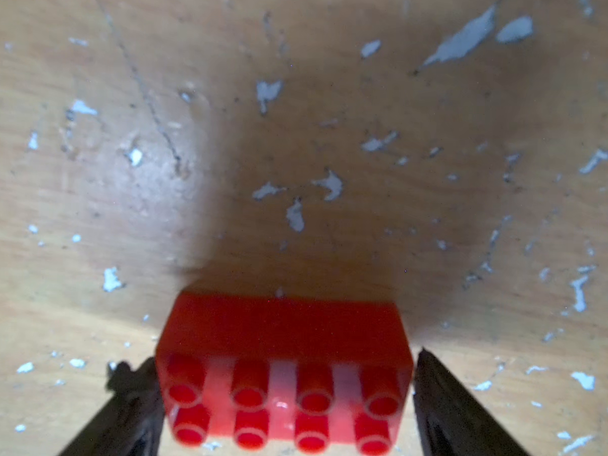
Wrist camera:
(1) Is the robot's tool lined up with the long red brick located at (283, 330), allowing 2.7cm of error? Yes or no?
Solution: Yes
